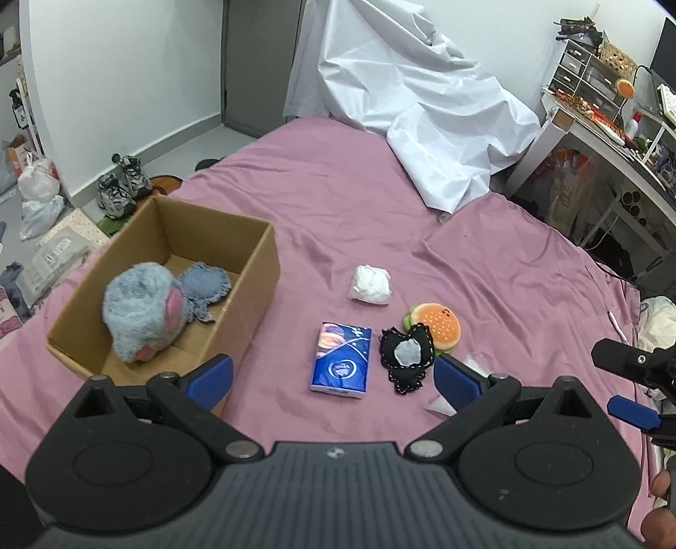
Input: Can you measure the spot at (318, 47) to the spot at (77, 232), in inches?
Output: 40.2 inches.
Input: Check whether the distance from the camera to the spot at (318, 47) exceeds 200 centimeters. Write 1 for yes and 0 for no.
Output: 0
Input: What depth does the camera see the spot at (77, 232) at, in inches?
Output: 33.9 inches.
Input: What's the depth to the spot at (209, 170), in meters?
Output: 0.466 meters.
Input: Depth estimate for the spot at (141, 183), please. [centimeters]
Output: 100.6 centimeters.
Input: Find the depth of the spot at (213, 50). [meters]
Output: 1.119 meters.
